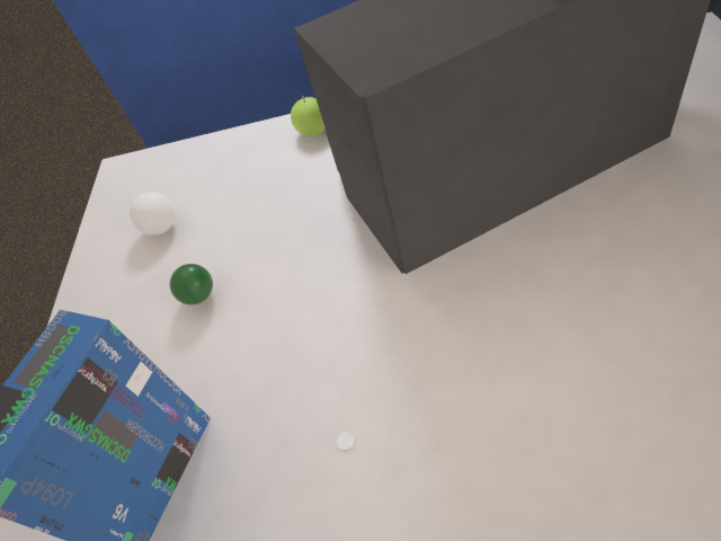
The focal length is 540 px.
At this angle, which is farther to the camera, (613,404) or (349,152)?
(349,152)

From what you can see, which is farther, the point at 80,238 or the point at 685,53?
the point at 80,238

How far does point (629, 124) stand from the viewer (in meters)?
0.70

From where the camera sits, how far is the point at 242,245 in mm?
800

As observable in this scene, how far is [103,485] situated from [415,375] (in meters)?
0.33

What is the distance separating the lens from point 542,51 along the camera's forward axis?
55.2 centimetres

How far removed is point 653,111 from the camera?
0.70 m

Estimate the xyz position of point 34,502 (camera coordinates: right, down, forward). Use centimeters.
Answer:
(-25.6, 18.2, 42.1)

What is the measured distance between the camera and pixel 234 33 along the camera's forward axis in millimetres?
1070

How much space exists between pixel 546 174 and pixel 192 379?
0.52 m

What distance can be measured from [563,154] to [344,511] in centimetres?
49.6

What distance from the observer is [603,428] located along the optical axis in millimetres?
533

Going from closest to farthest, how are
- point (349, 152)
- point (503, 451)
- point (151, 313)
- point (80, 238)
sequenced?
point (503, 451) → point (349, 152) → point (151, 313) → point (80, 238)

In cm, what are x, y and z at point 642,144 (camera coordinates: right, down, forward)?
(39.0, -17.4, 74.1)

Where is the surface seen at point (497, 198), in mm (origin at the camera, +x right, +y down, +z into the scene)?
(174, -91, 681)

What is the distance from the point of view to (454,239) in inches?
27.50

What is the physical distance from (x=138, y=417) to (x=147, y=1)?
83.5 cm

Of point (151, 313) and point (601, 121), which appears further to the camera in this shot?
point (151, 313)

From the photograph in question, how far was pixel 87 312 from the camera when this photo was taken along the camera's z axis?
0.78m

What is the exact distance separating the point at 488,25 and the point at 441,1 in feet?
0.26

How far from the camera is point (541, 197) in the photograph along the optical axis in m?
0.72

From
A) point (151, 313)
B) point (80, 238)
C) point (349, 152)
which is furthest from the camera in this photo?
point (80, 238)

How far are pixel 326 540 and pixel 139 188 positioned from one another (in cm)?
68.4
